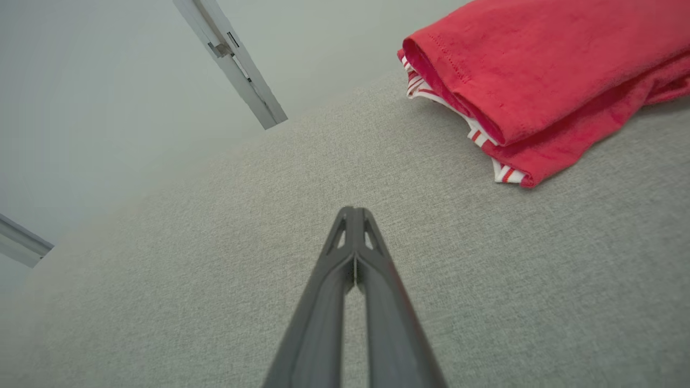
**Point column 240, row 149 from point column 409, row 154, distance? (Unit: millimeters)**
Approx. 288 mm

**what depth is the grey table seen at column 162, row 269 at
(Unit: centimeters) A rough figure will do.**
Approx. 27 cm

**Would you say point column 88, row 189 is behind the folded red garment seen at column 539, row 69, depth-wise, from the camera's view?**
Yes

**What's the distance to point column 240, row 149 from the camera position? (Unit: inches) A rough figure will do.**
Approx. 16 in

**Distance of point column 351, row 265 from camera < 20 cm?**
Yes

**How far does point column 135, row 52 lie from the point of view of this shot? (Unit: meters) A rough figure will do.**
Approx. 0.61 m

